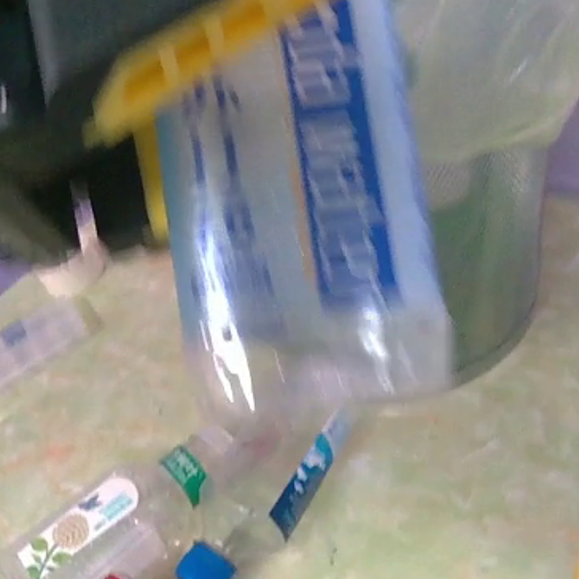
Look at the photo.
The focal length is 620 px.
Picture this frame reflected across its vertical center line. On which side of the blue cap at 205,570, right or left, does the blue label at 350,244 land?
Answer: left
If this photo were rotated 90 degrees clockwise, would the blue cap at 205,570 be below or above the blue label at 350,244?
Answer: above
